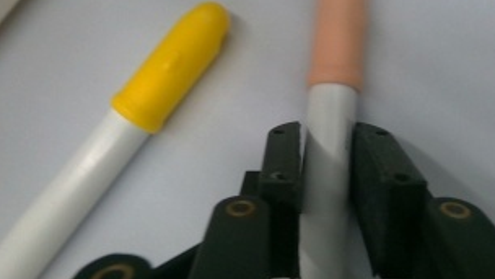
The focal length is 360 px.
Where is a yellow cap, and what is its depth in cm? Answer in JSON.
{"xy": [175, 64], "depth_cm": 11.2}
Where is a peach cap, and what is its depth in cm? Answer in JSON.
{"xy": [337, 18], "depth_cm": 11.6}
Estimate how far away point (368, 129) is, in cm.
8.8
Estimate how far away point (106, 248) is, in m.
0.115
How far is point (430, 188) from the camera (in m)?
0.109
